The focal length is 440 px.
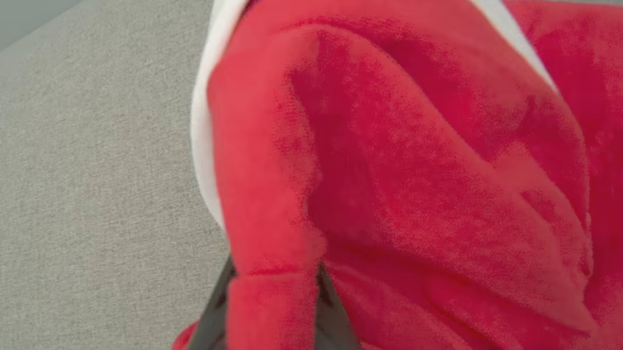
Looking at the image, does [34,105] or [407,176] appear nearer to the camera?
[407,176]

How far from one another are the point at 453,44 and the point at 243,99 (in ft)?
0.152

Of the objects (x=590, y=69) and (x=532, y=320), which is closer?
(x=532, y=320)

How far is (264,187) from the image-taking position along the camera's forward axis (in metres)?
0.077

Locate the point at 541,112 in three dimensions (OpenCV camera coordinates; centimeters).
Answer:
(5.4, -1.5, 11.1)

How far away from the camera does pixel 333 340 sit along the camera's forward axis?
69 millimetres

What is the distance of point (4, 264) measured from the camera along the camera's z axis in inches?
12.02

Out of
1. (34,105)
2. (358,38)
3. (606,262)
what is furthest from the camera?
(34,105)

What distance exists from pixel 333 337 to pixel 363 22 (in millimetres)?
60

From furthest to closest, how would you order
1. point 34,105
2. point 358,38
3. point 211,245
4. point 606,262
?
point 34,105 > point 211,245 > point 606,262 > point 358,38

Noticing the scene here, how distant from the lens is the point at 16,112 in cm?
34.0

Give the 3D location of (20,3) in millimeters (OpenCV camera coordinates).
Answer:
(-460, -275, 657)

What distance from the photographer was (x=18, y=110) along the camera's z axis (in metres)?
0.340

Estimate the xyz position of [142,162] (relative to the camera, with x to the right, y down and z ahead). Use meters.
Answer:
(-0.107, -0.009, 0.271)

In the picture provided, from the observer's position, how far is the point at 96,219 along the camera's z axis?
0.908 feet

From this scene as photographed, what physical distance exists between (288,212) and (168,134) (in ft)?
0.703

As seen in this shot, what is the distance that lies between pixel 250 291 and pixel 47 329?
0.930ft

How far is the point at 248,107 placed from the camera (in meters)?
0.081

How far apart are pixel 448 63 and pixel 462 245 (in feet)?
0.125

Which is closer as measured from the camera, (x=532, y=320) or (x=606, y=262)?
(x=532, y=320)

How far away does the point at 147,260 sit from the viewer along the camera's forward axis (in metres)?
0.256

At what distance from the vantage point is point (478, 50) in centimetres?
10.0

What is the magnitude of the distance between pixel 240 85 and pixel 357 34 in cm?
2.5
